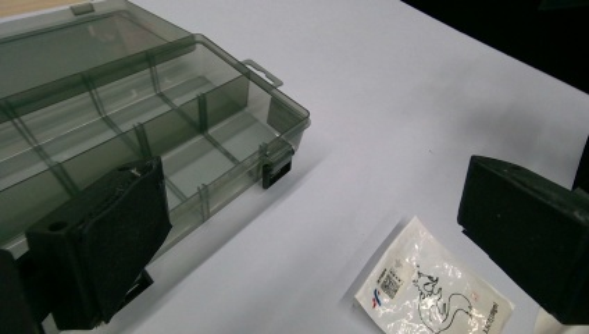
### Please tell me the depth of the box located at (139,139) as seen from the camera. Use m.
0.195 m

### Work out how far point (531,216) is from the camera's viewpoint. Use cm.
6.9 cm

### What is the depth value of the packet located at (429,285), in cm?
19.6 cm

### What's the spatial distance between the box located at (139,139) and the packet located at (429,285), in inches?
8.3 in

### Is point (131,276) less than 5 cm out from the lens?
no

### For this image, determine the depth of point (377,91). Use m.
0.326 m

